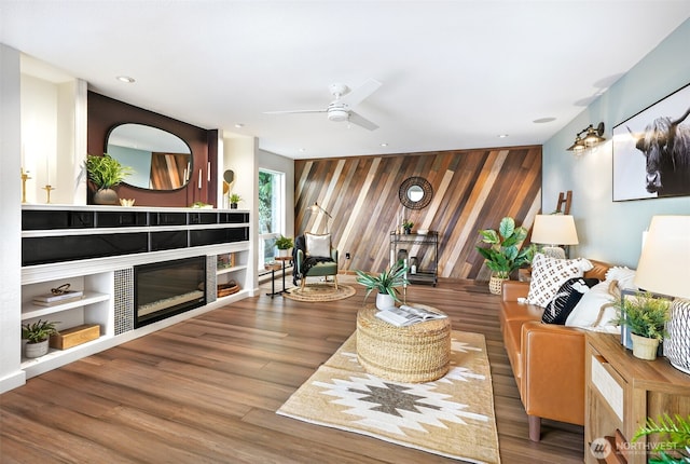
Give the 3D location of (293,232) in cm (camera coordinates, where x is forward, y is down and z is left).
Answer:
(762, 1, 119)

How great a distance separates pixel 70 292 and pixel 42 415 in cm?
122

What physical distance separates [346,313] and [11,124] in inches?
142

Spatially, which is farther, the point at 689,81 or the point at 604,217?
the point at 604,217

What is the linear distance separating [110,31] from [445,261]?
19.6 feet

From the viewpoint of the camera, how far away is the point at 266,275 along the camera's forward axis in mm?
6676

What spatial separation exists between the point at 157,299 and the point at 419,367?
9.84 ft

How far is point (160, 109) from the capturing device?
12.9 ft

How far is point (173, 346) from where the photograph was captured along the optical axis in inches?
125

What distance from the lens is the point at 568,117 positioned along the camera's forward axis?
13.4 feet

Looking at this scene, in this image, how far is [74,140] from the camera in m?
3.11

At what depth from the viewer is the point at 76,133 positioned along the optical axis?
122 inches

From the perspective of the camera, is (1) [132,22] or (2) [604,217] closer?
(1) [132,22]

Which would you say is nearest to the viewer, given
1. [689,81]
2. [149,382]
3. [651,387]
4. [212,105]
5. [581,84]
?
[651,387]

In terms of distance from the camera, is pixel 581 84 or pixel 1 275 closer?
pixel 1 275

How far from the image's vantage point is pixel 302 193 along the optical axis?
7559 millimetres

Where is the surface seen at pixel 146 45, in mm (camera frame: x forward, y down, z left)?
(2424, -1380, 1476)

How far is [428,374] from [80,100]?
3.95 meters

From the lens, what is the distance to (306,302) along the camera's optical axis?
4.75 meters

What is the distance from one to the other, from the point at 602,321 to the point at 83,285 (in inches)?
169

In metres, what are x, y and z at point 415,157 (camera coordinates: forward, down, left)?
(6.70, -1.54, -1.45)

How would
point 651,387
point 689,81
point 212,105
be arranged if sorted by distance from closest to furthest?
point 651,387 → point 689,81 → point 212,105

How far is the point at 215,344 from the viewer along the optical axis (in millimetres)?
3229
